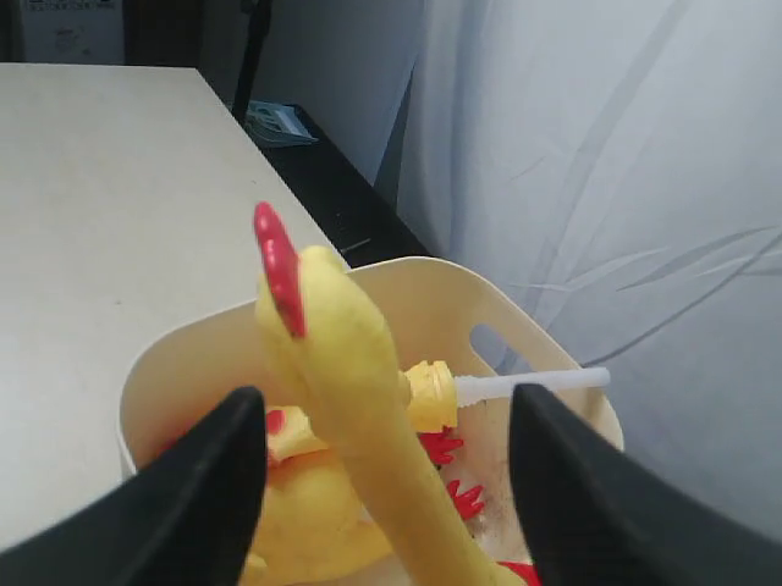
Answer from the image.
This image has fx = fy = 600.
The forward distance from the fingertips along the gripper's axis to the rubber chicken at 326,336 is 3.3 centimeters.
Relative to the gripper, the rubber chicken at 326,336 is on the left.
